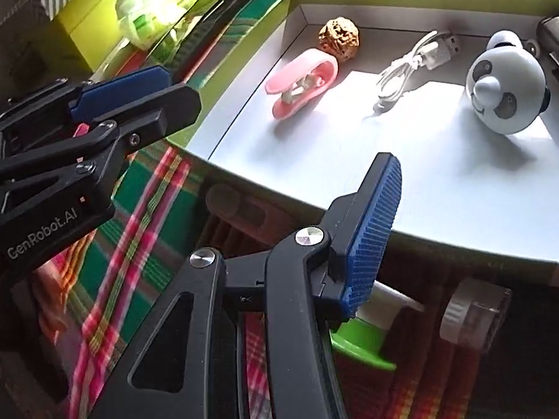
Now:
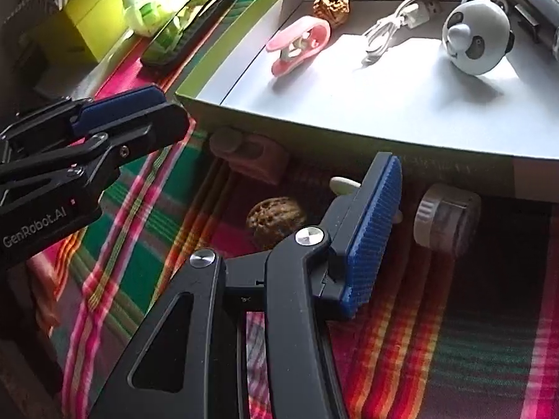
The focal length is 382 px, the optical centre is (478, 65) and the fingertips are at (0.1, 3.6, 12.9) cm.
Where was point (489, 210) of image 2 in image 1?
[519, 297]
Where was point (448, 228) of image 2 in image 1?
[479, 330]
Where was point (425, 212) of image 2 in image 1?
[454, 315]
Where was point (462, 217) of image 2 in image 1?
[495, 321]
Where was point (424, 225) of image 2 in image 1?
[452, 327]
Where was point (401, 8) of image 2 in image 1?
[418, 46]
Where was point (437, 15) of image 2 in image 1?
[460, 55]
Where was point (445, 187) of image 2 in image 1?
[474, 282]
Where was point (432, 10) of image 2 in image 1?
[453, 48]
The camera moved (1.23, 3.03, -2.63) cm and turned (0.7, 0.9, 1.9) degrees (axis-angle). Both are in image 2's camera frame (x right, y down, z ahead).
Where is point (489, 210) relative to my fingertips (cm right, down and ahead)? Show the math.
In image 1: (519, 297)
Lens distortion: too large to triangulate
Depth by eye ≈ 15.6 cm
Right of the camera ≈ 0.5 cm
Down from the camera ≈ 6.3 cm
Offset = (right, down, depth) - fingertips = (0.5, 6.3, 15.6) - (0.1, 3.6, 12.9) = (0.4, 2.7, 2.7) cm
If I closed now, would that point be between the fingertips? no
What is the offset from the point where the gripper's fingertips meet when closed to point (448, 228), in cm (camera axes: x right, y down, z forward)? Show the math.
In image 1: (479, 330)
Lens distortion: too large to triangulate
Depth by eye ≈ 12.9 cm
Right of the camera ≈ -1.1 cm
Down from the camera ≈ 5.9 cm
Offset = (right, down, depth) - fingertips = (-1.1, 5.9, 12.9) - (0.1, 3.6, 12.9) = (-1.2, 2.3, 0.0) cm
If I closed now, would that point be between the fingertips? no
